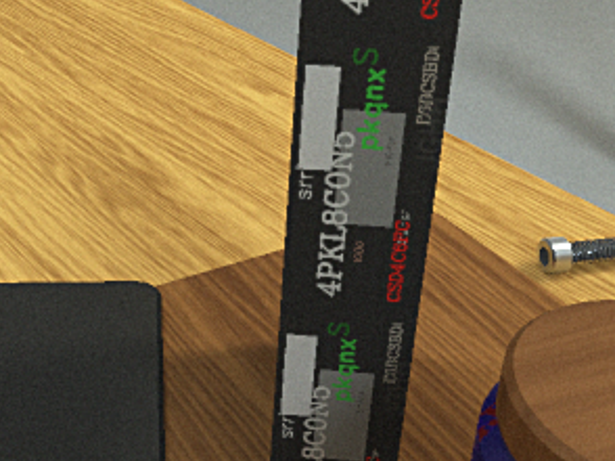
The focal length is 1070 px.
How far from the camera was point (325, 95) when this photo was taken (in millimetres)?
267

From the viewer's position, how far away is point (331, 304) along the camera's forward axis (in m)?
0.30

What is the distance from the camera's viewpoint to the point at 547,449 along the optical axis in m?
0.23

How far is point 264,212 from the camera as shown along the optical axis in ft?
1.63

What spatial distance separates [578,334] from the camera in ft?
0.85

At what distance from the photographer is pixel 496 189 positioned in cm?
53.0

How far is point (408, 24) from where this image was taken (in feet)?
0.84

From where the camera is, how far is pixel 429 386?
0.40 meters

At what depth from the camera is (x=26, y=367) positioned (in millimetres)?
375
